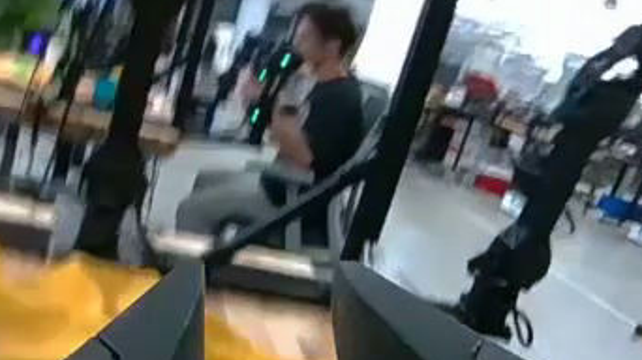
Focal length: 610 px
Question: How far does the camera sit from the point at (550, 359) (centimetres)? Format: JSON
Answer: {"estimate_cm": 349.8}

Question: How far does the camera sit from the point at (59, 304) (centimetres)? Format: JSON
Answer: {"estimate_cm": 63.2}

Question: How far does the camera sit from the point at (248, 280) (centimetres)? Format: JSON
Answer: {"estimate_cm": 87.4}

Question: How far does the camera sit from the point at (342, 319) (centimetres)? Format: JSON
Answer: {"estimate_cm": 10.0}

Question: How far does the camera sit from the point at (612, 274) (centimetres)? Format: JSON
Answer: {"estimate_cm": 530.6}

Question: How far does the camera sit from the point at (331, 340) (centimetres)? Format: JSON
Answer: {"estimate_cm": 81.2}

